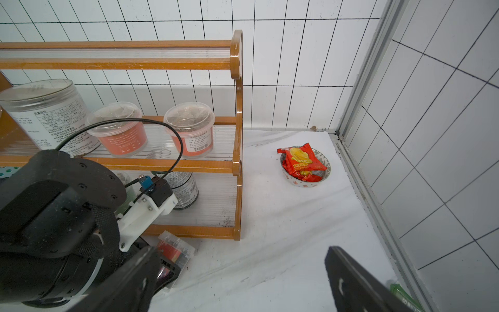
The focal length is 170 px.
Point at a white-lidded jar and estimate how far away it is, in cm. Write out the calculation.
Location: (191, 117)
Edge pixels: (180, 136), (214, 117)
Apparent size = √((214 - 180)² + (136 - 117)²) = 39 px
Physical size ≈ 5.9 cm
Distance from the camera = focal length × physical size / apparent size = 170 × 5.9 / 39 = 25.7 cm
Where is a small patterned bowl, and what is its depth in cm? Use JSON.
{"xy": [297, 182], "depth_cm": 40.3}
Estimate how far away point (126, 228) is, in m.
0.215
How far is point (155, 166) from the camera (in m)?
0.280
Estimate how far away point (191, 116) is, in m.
0.272
